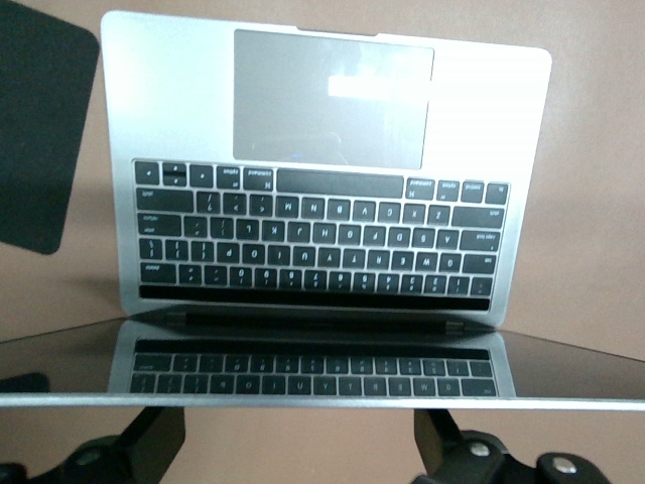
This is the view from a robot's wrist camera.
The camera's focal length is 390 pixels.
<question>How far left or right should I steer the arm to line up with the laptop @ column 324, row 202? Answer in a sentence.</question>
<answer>Measured left/right from the fingertips, the laptop @ column 324, row 202 sits 0.009 m to the right.</answer>
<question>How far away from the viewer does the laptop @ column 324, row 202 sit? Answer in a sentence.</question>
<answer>The camera is separated from the laptop @ column 324, row 202 by 0.286 m.</answer>
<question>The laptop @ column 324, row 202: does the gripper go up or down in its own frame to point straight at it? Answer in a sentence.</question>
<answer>For pointing at the laptop @ column 324, row 202, the required vertical shift in the tool frame is up.</answer>
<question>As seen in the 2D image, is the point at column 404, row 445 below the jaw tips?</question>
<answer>Yes.</answer>
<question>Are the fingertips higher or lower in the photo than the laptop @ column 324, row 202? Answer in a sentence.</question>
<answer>The fingertips are lower in the photo.</answer>
